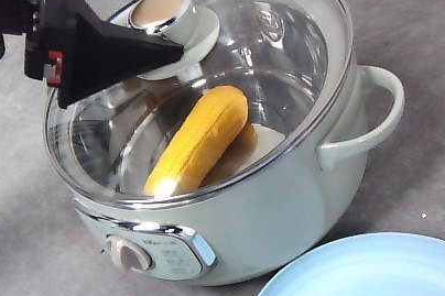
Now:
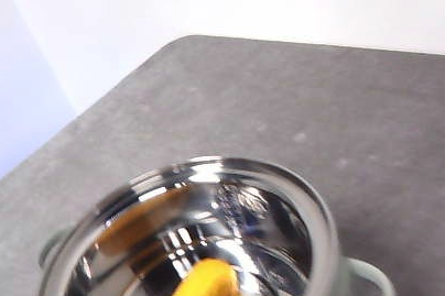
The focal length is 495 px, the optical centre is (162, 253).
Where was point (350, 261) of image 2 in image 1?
[365, 68]
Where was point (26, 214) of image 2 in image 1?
hidden
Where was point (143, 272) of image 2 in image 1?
[157, 106]
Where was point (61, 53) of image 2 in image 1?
out of view
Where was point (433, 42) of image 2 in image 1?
out of view
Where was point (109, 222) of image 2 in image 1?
hidden
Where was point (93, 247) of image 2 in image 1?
hidden
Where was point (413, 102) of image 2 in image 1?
out of view
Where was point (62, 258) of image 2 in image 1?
hidden
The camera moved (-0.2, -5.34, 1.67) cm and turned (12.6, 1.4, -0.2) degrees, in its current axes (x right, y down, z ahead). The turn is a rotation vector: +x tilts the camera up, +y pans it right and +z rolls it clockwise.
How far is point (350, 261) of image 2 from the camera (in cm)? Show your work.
Same point in image 1: (365, 68)
Lens distortion: small
Without the rotation = (365, 68) rotated by (-12.6, -1.4, 0.2) degrees = (341, 186)
Disparity in y = 186 - 261 = -75 px
Pixels from centre = 186 - 253 = -67 px
Depth = (focal length * move down - pixels from centre * move ahead) / disparity = (495 * (-5.34) - (-67) * 1.67) / (-75) = (-2643.3 - (-111.89)) / (-75) = -2531.41 / (-75) = 33.8 cm
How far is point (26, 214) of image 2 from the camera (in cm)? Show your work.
Same point in image 1: hidden, so can't triangulate
Depth: about 74.2 cm
